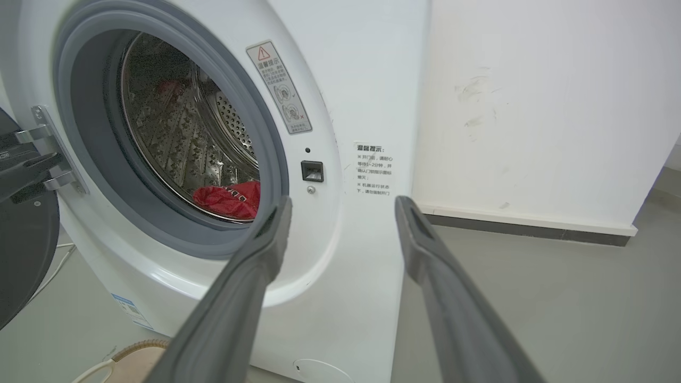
The depth of the point at (x=350, y=138) is 22 cm.
In camera coordinates, the white wall @ (x=532, y=107) has a depth of 67 cm.
Seen from the camera, of the point at (x=505, y=169) and the point at (x=249, y=61) the further one is the point at (x=505, y=169).
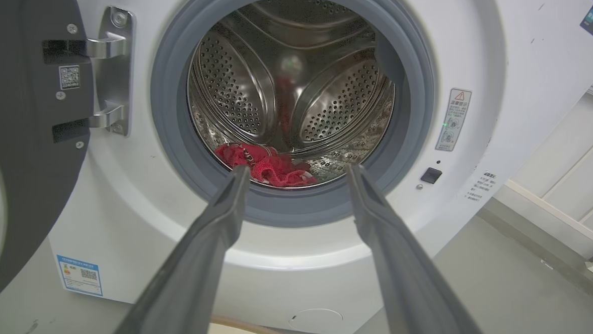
The depth of the point at (x=320, y=293) is 48 cm.
In camera coordinates, the steel drum @ (x=295, y=98) has a depth of 68 cm.
Seen from the camera, of the point at (x=27, y=250) and the point at (x=223, y=39) the further one is the point at (x=223, y=39).
